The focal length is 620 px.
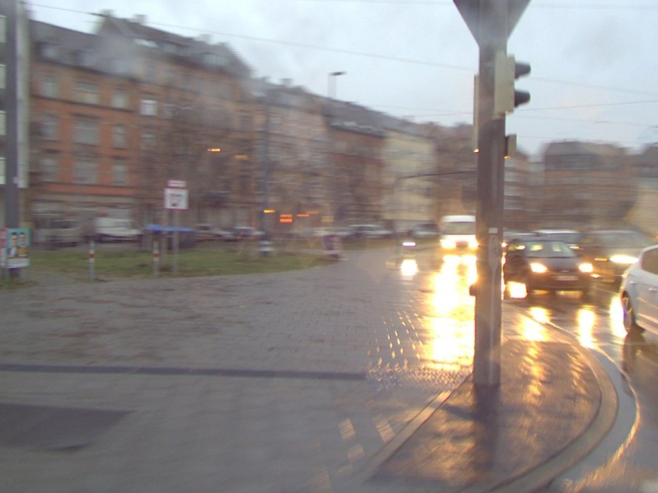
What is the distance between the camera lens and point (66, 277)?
615 inches

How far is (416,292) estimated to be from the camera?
1471 cm

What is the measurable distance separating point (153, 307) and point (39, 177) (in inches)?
1650

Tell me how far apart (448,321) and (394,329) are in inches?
56.0

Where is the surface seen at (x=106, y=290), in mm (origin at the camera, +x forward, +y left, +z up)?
(12783, 4659, -889)

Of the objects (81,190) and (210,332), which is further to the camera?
(81,190)

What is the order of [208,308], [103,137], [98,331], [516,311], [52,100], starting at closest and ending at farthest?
1. [98,331]
2. [208,308]
3. [516,311]
4. [52,100]
5. [103,137]

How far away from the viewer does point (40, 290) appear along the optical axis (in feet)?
41.2

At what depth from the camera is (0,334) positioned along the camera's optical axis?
785 centimetres

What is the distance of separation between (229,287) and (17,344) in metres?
6.83

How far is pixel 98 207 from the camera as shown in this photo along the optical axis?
5826 centimetres

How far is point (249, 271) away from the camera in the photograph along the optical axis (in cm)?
1917

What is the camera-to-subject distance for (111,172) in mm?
59165

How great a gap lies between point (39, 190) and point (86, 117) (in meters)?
11.1

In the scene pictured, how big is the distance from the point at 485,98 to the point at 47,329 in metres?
6.31

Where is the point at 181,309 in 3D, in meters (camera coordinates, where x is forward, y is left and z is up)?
(10.58, 2.54, -1.03)

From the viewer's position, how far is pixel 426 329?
9366 millimetres

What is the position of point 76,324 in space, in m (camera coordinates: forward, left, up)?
(8.74, 3.61, -1.07)

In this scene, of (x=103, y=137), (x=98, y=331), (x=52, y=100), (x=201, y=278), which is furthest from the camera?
(x=103, y=137)

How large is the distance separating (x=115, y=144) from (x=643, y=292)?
5714 centimetres

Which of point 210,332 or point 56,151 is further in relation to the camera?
point 56,151

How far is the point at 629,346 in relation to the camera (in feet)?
28.7

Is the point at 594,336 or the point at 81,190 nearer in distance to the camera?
the point at 594,336
